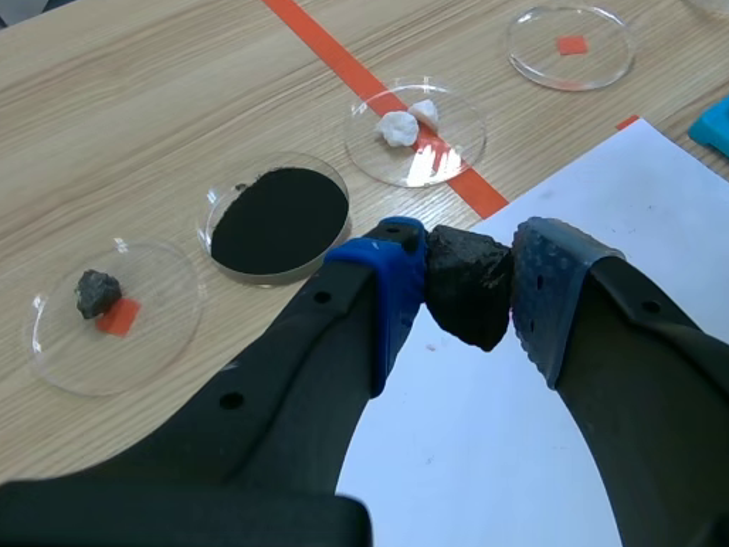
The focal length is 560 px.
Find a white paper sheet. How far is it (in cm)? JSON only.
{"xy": [468, 465], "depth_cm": 25.1}
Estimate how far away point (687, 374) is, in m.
0.08
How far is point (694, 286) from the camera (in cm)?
29.5
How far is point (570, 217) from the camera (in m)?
0.32
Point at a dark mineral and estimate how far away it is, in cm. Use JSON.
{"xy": [468, 267], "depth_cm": 14.4}
